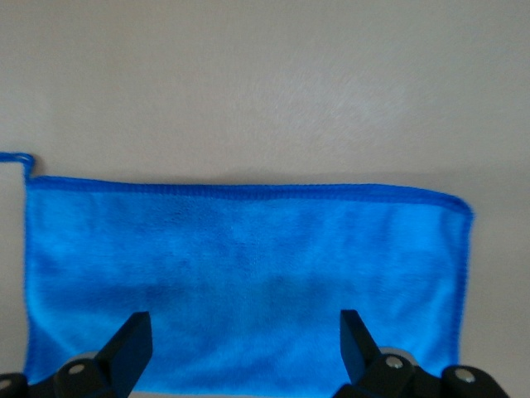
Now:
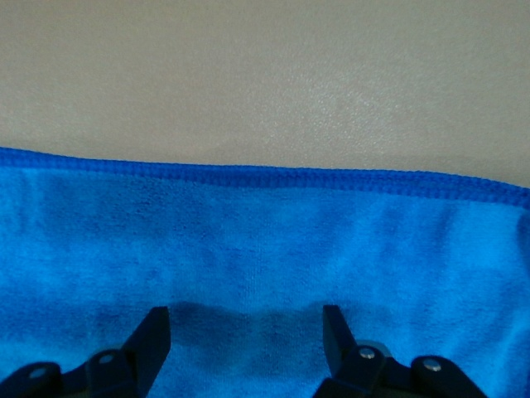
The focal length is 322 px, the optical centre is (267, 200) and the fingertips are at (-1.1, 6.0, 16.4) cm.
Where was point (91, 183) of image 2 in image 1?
[139, 201]
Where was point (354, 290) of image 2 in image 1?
[326, 269]
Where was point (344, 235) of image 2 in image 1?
[318, 231]
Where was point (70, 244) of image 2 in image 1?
[125, 244]
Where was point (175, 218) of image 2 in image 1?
[199, 223]
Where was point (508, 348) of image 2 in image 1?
[437, 306]
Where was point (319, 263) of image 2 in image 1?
[301, 251]
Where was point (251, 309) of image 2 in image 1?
[254, 285]
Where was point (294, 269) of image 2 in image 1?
[283, 255]
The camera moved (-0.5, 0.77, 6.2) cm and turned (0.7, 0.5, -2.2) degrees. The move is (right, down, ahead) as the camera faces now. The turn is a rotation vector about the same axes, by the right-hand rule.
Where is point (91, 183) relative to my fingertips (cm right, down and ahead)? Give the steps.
In image 1: (139, 201)
Lens distortion: small
Without the rotation = (139, 201) rotated by (-0.7, -0.5, 2.2) degrees = (136, 200)
Shift in x = 136 - 91 = 45 px
Pixels from centre = 136 - 267 = -131 px
Depth = (focal length · move right - pixels from centre · move ahead) / shift = (322 · (-0.5) - (-131) · 6.2) / 45 = (-161 - (-812.2)) / 45 = 651.2 / 45 = 14.5 cm
Right of the camera = (x - centre x) · depth / focal length = (91 - 267) · 14.5 / 322 = -7.9 cm
Down from the camera = (y - centre y) · depth / focal length = (183 - 200) · 14.5 / 322 = -0.8 cm
Offset = (right, down, depth) - fingertips = (-7.9, -0.8, 14.5) - (-1.1, 6.0, 16.4) = (-6.8, -6.8, -1.9) cm
Between the fingers? no
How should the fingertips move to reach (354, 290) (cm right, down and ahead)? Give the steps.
In image 1: (326, 269)
Lens distortion: small
Without the rotation = (326, 269) rotated by (-0.7, -0.5, 2.2) degrees = (320, 275)
Shift in x = 320 - 354 = -34 px
Pixels from centre = 320 - 267 = 53 px
Depth = (focal length · move right - pixels from centre · move ahead) / shift = (322 · (-0.5) - 53 · 6.2) / (-34) = (-161 - 328.6) / (-34) = -489.6 / (-34) = 14.4 cm
Right of the camera = (x - centre x) · depth / focal length = (354 - 267) · 14.4 / 322 = 3.9 cm
Down from the camera = (y - centre y) · depth / focal length = (290 - 200) · 14.4 / 322 = 4.0 cm
Offset = (right, down, depth) - fingertips = (3.9, 4.0, 14.4) - (-1.1, 6.0, 16.4) = (5.0, -2.0, -2.0) cm
Between the fingers? no
